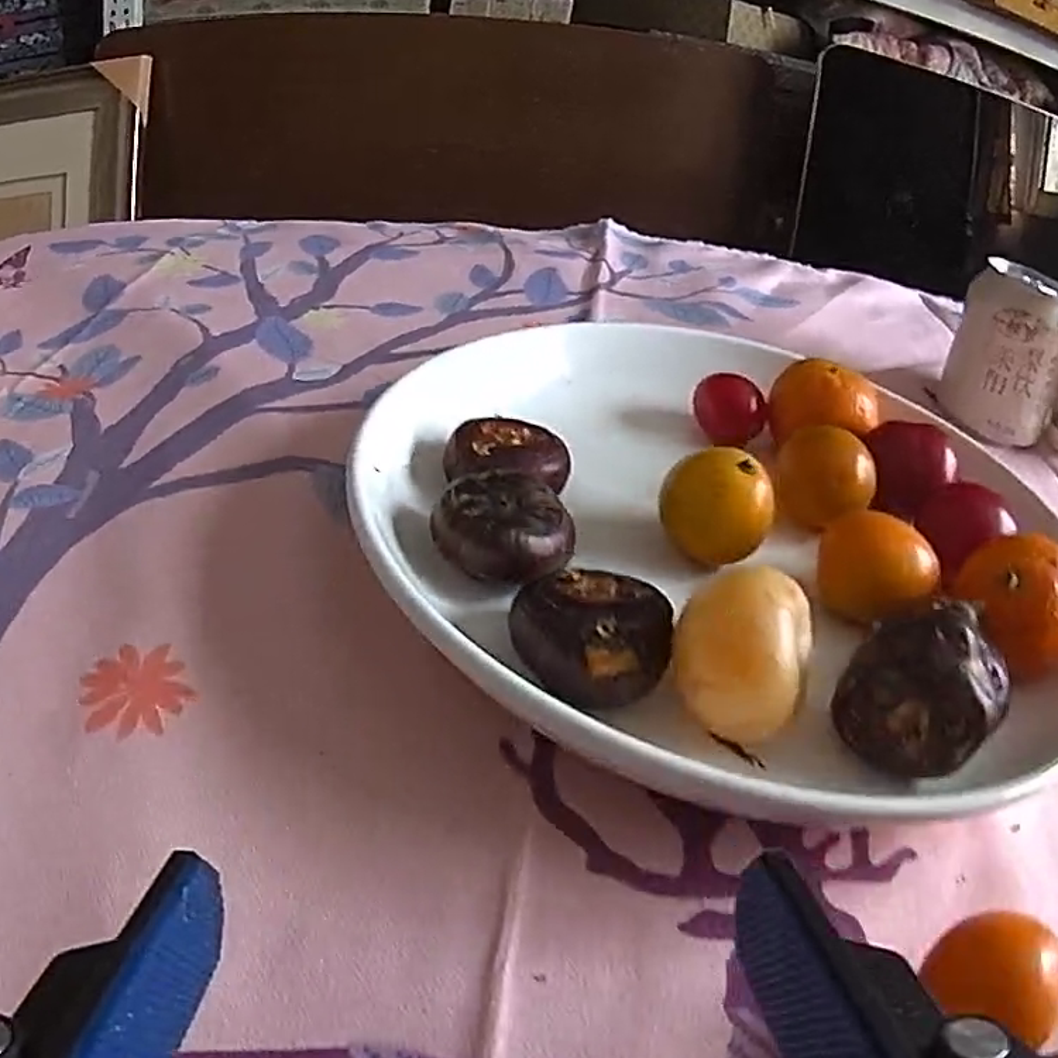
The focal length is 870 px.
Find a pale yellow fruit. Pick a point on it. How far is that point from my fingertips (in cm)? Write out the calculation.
Where the fingertips would meet: pixel (474, 873), depth ≈ 13.1 cm
Pale yellow fruit: pixel (742, 631), depth ≈ 19.2 cm
Forward = object depth - fingertip depth = 19.2 - 13.1 = 6.1 cm
Right of the fingertips ≈ 6.1 cm
Down from the fingertips ≈ -3.8 cm
Distance = sqrt(forward^2 + right^2 + down^2) = sqrt(6.1^2 + 6.1^2 + (-3.8)^2) = 9.4 cm
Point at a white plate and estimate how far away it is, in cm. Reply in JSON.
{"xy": [610, 390], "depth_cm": 33.8}
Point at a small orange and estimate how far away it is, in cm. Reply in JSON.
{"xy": [1024, 580], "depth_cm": 21.7}
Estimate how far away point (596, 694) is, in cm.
20.2
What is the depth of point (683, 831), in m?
0.201
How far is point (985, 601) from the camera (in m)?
0.223
